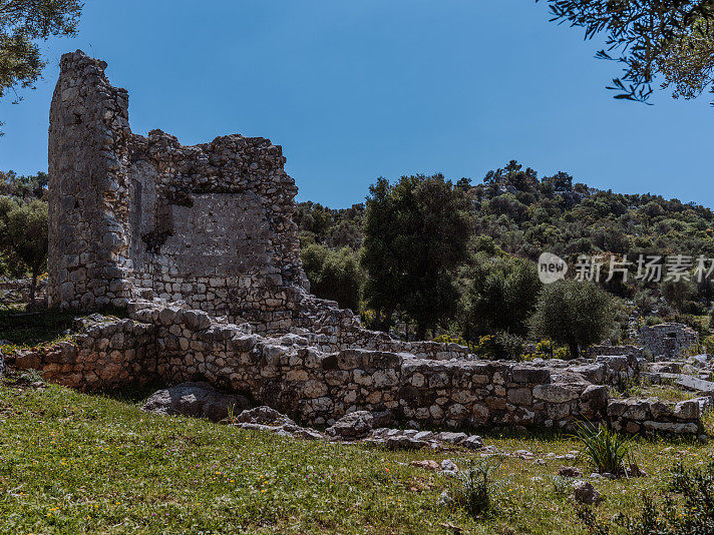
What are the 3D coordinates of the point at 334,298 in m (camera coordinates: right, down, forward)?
(-1.85, 2.50, 40.51)

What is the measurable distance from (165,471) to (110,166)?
32.4 feet

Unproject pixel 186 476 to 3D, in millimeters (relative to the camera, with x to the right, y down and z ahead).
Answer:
(-1968, 2406, 5696)

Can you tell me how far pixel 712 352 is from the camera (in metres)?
25.8

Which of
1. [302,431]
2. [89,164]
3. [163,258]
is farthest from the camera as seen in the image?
[163,258]

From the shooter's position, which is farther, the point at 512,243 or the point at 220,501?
the point at 512,243

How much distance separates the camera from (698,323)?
47.6m

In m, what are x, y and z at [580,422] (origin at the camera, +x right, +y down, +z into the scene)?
(3.94, 2.73, 8.70)

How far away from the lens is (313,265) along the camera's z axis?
4061 cm

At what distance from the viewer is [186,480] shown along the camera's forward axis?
5.59 m

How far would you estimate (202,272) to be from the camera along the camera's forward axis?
16.3 m

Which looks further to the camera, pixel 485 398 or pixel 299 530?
pixel 485 398

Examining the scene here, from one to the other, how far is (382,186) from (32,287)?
20467mm

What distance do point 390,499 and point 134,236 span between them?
12690 mm

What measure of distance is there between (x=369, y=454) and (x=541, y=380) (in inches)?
152

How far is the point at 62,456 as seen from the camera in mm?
5925

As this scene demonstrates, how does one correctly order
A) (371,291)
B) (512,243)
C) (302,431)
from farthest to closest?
1. (512,243)
2. (371,291)
3. (302,431)

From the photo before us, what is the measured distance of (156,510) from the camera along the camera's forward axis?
478 cm

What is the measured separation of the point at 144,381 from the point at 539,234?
74836 millimetres

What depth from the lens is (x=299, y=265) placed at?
17665 mm

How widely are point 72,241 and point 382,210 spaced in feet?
66.5

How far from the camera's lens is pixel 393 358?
971 centimetres

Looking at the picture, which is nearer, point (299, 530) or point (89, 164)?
point (299, 530)
